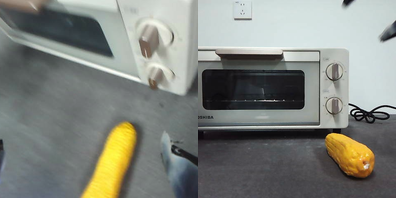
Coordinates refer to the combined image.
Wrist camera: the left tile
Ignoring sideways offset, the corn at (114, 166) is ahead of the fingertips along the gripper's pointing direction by 5.4 in.
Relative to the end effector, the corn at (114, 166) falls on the right.
